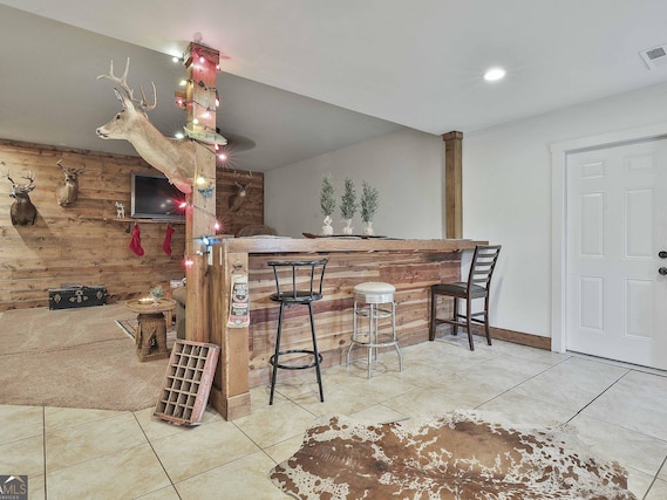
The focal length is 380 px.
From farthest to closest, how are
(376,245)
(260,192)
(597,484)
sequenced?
1. (260,192)
2. (376,245)
3. (597,484)

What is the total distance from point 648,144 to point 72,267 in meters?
7.51

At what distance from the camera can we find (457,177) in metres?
4.48

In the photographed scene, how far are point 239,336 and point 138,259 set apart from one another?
5099mm

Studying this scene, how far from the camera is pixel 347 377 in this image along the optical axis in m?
2.97

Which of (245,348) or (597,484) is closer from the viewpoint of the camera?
(597,484)

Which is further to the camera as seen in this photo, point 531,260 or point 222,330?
point 531,260

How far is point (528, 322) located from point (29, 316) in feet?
20.6

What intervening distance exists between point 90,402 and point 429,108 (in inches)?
147

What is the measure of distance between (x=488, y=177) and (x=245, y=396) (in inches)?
137

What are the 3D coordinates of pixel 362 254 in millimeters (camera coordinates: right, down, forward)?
(263, 41, 3410)

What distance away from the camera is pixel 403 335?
12.6ft

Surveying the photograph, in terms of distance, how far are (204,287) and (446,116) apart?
9.78 ft

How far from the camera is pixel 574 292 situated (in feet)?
12.2

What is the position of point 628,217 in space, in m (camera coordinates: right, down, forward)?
(2.61, -0.29, 3.37)

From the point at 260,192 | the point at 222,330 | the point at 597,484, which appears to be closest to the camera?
the point at 597,484

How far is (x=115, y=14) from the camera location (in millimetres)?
2158

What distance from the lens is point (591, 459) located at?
188 centimetres

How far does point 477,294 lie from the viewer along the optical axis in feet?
12.5

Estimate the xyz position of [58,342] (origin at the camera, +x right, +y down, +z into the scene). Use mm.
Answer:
(-2841, 954, 3855)

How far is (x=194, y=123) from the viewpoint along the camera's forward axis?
249 centimetres

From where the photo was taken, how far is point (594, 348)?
11.8ft

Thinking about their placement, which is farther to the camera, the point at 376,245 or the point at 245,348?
the point at 376,245
